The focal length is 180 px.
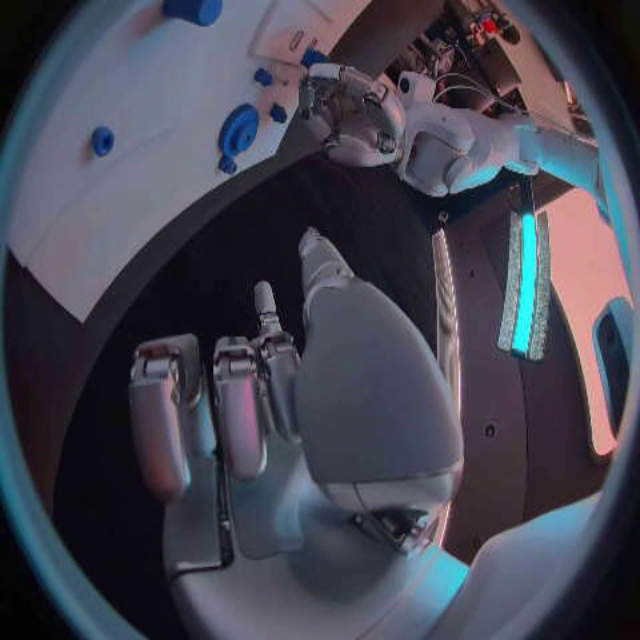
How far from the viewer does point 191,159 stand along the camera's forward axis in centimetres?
14.0

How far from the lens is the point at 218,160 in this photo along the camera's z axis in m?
0.18

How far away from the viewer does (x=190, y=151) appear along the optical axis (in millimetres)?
130

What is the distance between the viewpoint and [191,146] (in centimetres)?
12.6
